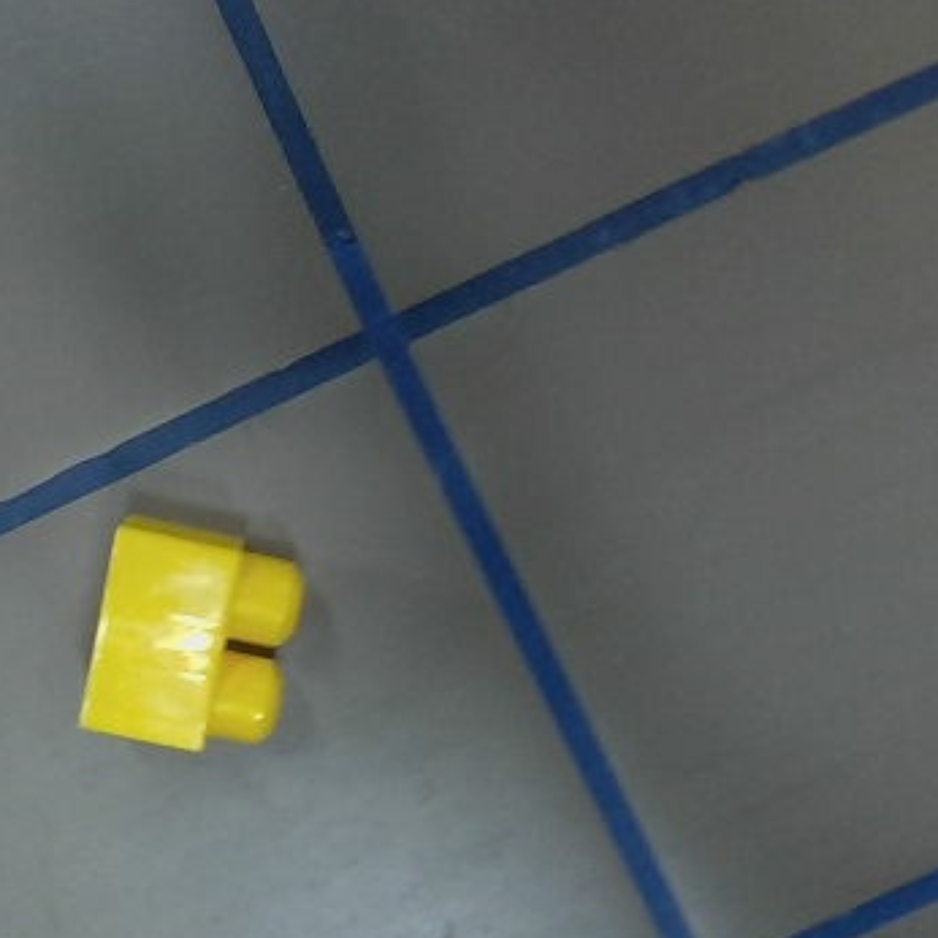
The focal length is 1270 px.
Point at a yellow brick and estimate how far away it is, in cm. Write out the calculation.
Location: (193, 638)
Opposite edges: (170, 746), (217, 529)
Apparent size = sqrt((217 - 170)**2 + (746 - 529)**2) = 222 px
Actual size ~ 7.2 cm
Depth = focal length * actual size / apparent size = 1270 * 7.2 / 222 = 41.2 cm
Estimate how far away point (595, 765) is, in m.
0.431
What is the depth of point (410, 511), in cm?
41.6
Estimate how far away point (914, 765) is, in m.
0.429
